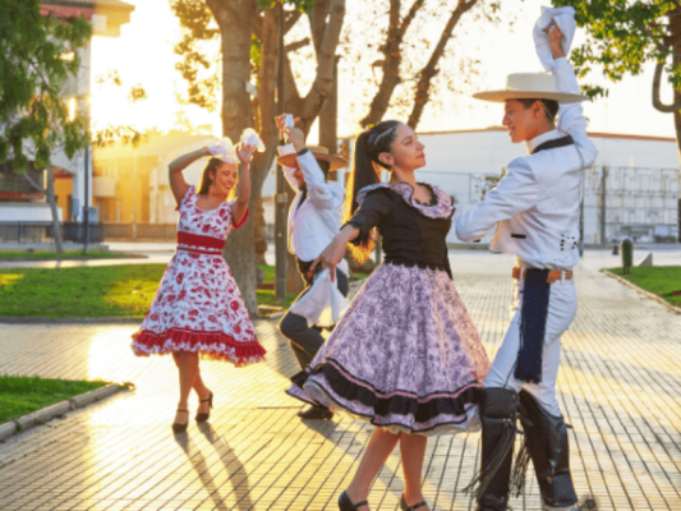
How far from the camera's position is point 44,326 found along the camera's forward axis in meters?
15.3

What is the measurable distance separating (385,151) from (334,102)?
19.2 m

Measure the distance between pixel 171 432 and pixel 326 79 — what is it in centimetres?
1137

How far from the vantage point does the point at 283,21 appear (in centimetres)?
1691

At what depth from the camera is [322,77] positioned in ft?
57.2

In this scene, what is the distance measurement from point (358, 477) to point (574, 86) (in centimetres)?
207

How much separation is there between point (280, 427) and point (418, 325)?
117 inches

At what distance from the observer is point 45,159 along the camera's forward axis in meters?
10.6

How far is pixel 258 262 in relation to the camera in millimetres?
29842

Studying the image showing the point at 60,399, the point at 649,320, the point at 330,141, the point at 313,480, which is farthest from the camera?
the point at 330,141

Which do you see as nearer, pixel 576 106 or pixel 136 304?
pixel 576 106

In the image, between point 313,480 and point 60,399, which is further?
point 60,399

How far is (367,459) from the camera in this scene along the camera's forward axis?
15.0 ft

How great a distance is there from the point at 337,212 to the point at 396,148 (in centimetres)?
288

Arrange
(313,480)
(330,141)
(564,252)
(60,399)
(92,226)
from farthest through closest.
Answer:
(92,226)
(330,141)
(60,399)
(313,480)
(564,252)

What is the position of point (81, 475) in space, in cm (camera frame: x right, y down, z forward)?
(-148, 125, 580)

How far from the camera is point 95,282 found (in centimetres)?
2206

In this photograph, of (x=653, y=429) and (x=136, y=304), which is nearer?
(x=653, y=429)

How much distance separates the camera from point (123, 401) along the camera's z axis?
843 cm

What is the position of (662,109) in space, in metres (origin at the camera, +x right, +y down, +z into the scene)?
(6.20, -2.82, 19.44)

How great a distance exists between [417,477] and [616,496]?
4.16 feet

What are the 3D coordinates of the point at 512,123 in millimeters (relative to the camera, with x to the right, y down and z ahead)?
(792, -607, 4647)

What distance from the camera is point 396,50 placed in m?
24.4
